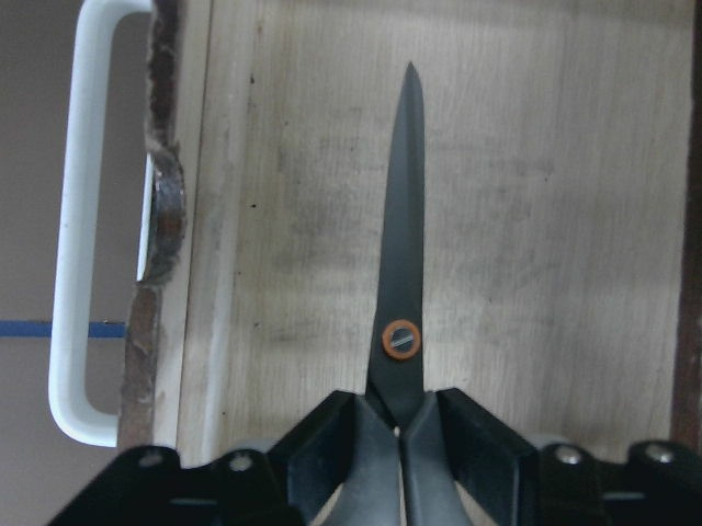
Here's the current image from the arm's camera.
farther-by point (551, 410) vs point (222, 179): 0.05 m.
